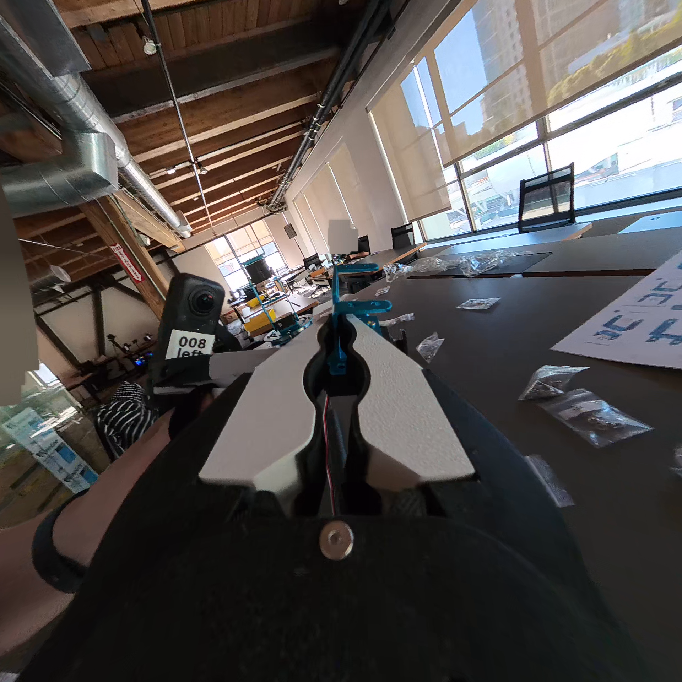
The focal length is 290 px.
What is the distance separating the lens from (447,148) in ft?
13.34

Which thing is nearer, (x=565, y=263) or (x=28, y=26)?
(x=565, y=263)

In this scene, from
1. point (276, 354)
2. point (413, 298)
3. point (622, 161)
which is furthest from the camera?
point (622, 161)

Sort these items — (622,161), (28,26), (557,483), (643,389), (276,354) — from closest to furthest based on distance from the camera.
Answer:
(276,354), (557,483), (643,389), (28,26), (622,161)

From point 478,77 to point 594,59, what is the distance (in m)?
1.18

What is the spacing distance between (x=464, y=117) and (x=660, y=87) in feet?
6.19

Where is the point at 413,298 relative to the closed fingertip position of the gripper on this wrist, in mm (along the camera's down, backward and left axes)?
(-90, -539, -177)

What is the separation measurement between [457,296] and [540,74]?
382.6cm

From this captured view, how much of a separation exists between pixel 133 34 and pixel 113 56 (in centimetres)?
28.8

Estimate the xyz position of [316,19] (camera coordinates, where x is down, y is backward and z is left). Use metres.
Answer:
(-3.642, -3.244, 0.280)

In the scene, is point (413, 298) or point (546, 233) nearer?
point (413, 298)

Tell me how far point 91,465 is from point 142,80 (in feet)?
13.10

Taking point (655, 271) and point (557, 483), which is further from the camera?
point (655, 271)

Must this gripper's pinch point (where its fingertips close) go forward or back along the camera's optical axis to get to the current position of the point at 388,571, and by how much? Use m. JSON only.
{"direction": "back", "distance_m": 0.107}

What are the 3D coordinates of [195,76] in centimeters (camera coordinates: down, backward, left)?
(-272.0, -294.3, 149.2)

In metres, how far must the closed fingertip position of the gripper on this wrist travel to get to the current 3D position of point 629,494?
0.21

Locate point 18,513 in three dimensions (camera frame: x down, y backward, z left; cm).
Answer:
(133.5, -221.9, 250.0)

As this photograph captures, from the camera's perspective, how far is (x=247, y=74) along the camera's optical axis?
3.10 m

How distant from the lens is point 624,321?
31.0 cm

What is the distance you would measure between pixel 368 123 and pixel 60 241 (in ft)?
18.38

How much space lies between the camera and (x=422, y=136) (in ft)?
14.00

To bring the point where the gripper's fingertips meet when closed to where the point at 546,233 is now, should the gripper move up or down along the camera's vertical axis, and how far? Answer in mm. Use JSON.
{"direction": "up", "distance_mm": 723}

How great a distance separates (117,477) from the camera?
21.6cm

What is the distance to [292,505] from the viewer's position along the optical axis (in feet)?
0.81

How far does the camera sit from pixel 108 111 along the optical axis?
275.5 centimetres

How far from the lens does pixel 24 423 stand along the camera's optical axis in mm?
2632

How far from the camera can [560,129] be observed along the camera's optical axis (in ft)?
9.62
